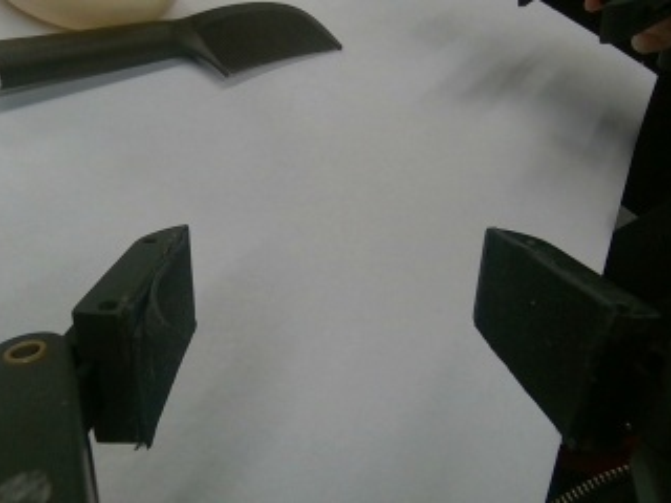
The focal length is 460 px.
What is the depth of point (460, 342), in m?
0.200
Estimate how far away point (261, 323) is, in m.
0.176
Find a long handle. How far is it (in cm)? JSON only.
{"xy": [13, 63], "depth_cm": 18.9}
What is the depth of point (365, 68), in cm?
30.3
